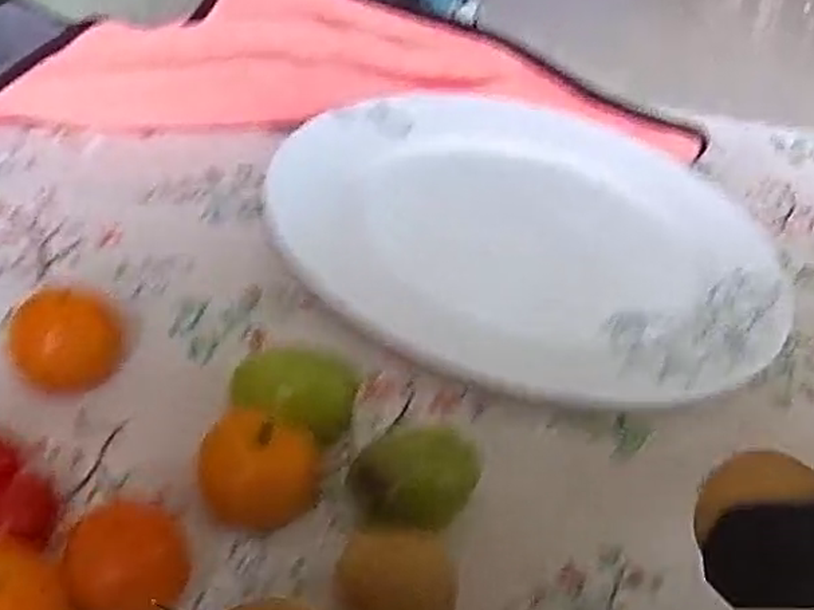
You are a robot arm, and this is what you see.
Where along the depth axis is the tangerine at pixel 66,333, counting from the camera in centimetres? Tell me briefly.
Depth: 27.9 centimeters.
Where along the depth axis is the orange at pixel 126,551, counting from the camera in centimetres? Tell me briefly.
Depth: 22.8 centimeters.
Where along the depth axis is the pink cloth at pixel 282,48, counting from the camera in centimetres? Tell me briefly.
Depth: 42.4 centimeters.
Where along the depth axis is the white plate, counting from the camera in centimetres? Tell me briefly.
Depth: 36.5 centimeters.
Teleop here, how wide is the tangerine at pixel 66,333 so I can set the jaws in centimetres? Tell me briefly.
3.4 centimeters or so.
